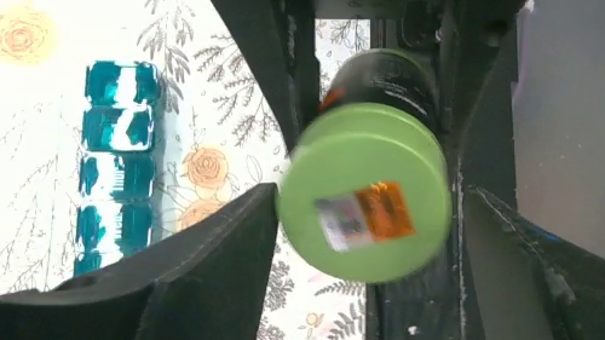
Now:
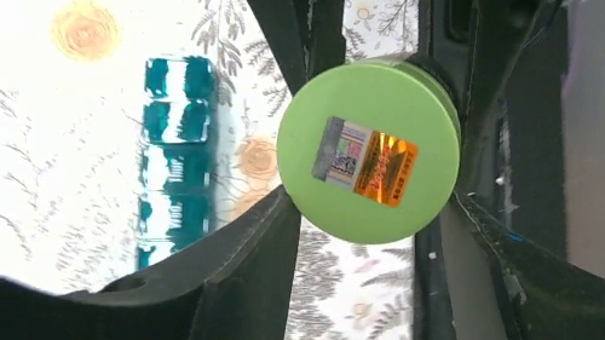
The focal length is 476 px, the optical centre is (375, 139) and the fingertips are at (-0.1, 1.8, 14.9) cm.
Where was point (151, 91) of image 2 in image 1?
[92, 96]
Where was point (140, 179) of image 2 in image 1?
[79, 189]
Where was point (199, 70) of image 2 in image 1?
[144, 76]
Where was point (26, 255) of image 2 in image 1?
out of view
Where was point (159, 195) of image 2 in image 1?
[98, 205]
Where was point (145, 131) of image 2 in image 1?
[85, 138]
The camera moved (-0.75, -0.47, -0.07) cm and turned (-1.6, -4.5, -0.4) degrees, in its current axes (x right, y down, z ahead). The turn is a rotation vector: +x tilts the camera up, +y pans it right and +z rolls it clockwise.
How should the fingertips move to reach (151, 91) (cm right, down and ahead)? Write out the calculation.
In image 1: (92, 96)
Lens distortion: small, but the point shifts too little to triangulate reliably
Depth by eye ≈ 29.4 cm
Right of the camera = (x − centre x) × depth ÷ focal length = (151 − 375) × 29.4 ÷ 476 = -13.8 cm
Down from the camera = (y − centre y) × depth ÷ focal length = (91 − 139) × 29.4 ÷ 476 = -3.0 cm
From the fingertips = (right, down, depth) − fingertips = (-13.8, -3.0, 29.4) − (-0.1, 1.8, 14.9) = (-13.7, -4.8, 14.5) cm
Is that point where the fingertips would close? no
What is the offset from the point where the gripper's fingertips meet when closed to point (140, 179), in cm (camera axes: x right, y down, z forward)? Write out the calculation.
In image 1: (79, 189)
Lens distortion: small, but the point shifts too little to triangulate reliably
Depth by eye ≈ 28.6 cm
Right of the camera = (x − centre x) × depth ÷ focal length = (140 − 375) × 28.6 ÷ 476 = -14.1 cm
Down from the camera = (y − centre y) × depth ÷ focal length = (179 − 139) × 28.6 ÷ 476 = 2.4 cm
From the fingertips = (right, down, depth) − fingertips = (-14.1, 2.4, 28.6) − (-0.1, 1.8, 14.9) = (-14.0, 0.6, 13.7) cm
Is that point where the fingertips would close? no
